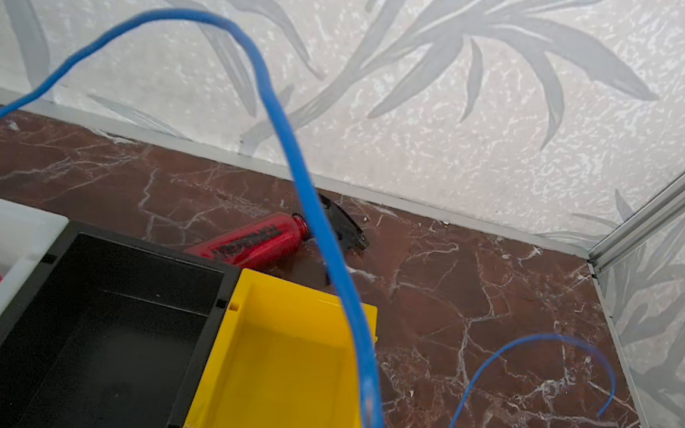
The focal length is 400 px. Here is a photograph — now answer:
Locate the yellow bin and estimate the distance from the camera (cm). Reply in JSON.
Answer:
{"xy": [275, 400], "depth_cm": 36.3}

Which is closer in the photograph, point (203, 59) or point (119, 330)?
point (119, 330)

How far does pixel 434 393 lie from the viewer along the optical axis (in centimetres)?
40.6

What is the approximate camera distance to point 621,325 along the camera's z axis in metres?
0.59

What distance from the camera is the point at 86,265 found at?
357 millimetres

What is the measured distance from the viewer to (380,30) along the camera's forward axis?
1.436ft

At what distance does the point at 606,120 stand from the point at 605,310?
10.85 inches

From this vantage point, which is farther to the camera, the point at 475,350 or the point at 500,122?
the point at 500,122

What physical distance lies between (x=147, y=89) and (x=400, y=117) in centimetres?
28.2

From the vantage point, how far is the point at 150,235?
438mm

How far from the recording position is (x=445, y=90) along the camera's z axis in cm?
47.6

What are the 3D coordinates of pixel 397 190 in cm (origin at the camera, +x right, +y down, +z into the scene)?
(8.5, -3.1, 59.0)

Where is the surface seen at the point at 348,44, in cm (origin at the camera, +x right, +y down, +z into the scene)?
(1.2, -16.5, 45.1)

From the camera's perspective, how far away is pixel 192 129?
54.2 cm

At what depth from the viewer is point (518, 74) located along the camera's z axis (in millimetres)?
452

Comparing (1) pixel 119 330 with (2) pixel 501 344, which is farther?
(2) pixel 501 344

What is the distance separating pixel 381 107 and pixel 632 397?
500 millimetres

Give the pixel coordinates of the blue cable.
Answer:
(315,216)

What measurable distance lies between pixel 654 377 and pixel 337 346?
1.652ft
